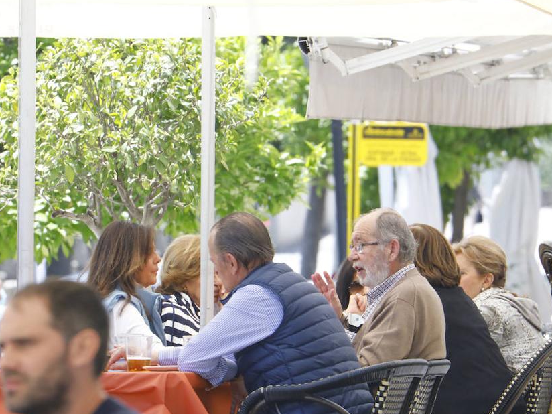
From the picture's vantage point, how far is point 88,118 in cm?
1516

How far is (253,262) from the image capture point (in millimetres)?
10842

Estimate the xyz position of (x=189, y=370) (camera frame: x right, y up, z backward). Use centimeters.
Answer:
(-35, -67, -1059)

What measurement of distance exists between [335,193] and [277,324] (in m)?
21.3

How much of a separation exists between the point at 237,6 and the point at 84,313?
829 cm

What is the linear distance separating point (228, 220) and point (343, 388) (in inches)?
35.6

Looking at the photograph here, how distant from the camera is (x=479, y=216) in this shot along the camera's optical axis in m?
63.6

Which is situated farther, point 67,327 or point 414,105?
point 414,105

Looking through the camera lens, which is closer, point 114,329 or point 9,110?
point 114,329

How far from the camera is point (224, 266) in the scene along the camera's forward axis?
35.6ft

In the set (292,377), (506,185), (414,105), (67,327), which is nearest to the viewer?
(67,327)

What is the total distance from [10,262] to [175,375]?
2132 inches

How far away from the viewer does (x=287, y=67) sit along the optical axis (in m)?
27.9

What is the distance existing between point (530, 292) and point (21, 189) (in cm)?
2434

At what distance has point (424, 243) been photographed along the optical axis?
13.3 metres

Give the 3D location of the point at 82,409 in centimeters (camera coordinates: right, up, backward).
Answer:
(-40, -42, -528)

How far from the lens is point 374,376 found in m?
10.2

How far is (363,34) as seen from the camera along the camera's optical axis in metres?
14.3

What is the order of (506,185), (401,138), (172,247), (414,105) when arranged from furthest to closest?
(506,185) → (401,138) → (414,105) → (172,247)

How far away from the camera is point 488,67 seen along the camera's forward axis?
19984 millimetres

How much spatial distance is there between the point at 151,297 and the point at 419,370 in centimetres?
314

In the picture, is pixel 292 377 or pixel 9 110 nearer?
pixel 292 377

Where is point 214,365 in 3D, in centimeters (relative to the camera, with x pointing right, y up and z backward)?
(-25, -65, -1061)
